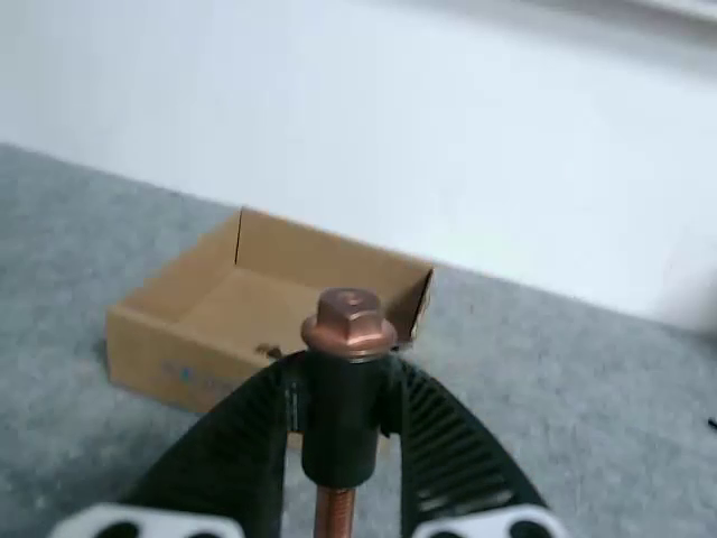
the point at [58, 435] depth from viewpoint: 9.4 inches
the point at [58, 435] / the point at [315, 465] distance: 7.4 inches
the point at [527, 54]–the point at [331, 424] distance: 14.1 inches
